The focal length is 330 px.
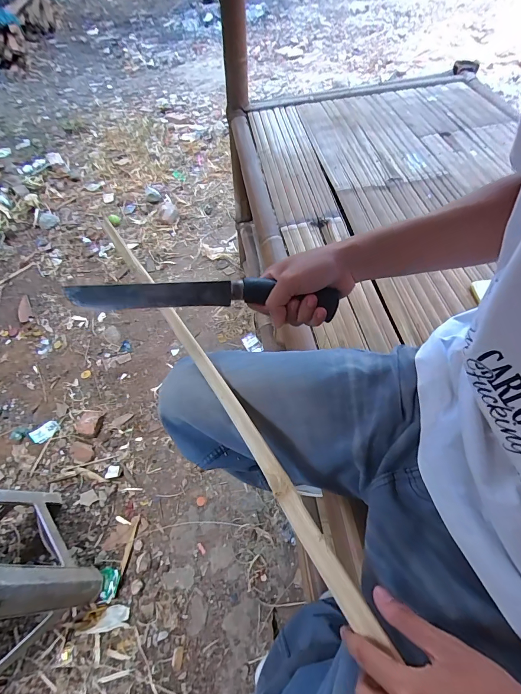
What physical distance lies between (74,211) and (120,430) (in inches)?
52.86

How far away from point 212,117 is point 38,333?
1841 millimetres

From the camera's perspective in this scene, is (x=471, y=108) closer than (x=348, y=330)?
No

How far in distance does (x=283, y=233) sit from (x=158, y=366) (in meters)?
0.831

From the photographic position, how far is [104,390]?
4.235 ft

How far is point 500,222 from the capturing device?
1.111ft

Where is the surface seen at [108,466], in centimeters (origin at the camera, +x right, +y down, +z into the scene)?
(-51.4, 40.4, 112.9)

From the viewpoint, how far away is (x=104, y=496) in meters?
1.083

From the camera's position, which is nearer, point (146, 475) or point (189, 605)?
point (189, 605)

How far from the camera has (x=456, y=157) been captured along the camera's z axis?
2.720 ft

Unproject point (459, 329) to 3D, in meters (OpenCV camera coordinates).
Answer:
(0.247, -0.022, 0.415)

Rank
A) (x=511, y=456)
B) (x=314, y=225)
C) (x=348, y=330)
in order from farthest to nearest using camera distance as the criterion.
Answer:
(x=314, y=225), (x=348, y=330), (x=511, y=456)

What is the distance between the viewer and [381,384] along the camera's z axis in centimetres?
39.3

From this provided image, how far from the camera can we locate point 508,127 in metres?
0.864

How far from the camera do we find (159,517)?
1.037m

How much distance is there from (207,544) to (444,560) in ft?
2.754

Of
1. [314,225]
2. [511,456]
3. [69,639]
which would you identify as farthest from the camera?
[69,639]

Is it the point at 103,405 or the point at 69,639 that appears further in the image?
the point at 103,405

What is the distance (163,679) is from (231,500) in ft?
1.444

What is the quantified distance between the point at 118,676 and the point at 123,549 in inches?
11.02

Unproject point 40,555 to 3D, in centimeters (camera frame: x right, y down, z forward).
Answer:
(-66.8, 63.3, 101.6)

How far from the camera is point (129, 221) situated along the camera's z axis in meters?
1.780

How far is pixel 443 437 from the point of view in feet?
1.048
